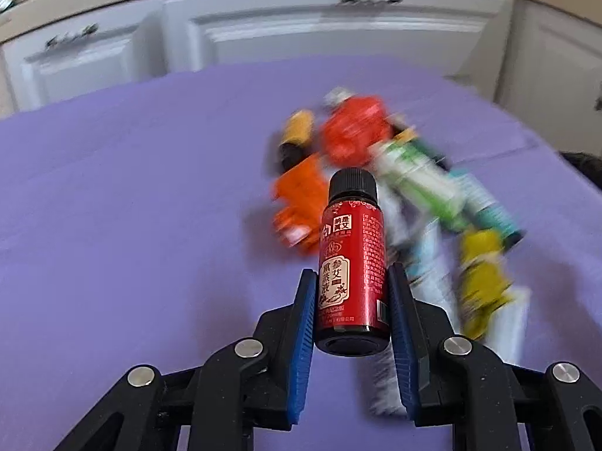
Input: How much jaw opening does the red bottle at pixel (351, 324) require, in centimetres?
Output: 2.1 centimetres
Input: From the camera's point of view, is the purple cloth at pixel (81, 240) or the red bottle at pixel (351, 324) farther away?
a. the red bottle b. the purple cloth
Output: b. the purple cloth
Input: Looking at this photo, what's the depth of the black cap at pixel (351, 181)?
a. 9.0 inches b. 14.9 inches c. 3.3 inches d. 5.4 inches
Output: d. 5.4 inches
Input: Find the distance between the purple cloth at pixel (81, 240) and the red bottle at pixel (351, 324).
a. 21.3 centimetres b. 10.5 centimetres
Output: a. 21.3 centimetres
